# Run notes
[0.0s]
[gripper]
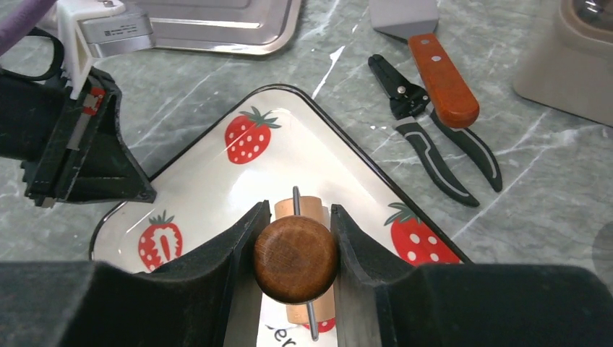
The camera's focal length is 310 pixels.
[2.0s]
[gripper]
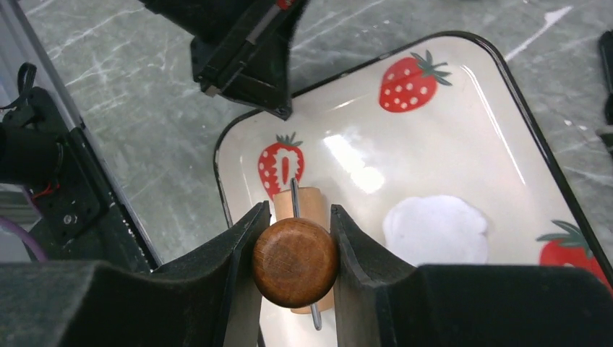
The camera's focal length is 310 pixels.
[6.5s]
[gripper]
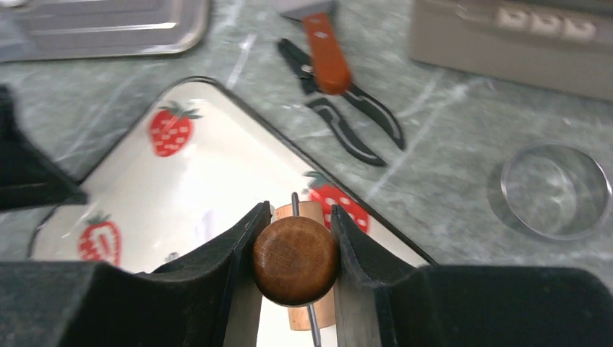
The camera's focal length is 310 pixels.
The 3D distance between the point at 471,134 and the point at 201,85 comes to 0.283 m.
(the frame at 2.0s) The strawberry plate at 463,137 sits 0.259 m from the camera.
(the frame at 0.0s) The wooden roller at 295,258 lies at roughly 0.099 m from the camera.
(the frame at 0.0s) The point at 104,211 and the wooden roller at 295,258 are 0.311 m apart.
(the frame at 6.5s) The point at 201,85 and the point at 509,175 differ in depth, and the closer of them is the point at 509,175.
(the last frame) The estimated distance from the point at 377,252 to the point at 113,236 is 0.324 m.
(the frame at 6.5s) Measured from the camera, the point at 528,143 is 0.296 m away.
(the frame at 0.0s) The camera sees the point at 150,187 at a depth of 0.304 m.
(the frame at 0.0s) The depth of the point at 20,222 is 0.336 m.
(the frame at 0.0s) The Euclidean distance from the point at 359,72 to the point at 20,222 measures 0.397 m.
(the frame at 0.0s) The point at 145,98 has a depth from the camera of 0.354 m.
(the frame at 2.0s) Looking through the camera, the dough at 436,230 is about 0.254 m away.
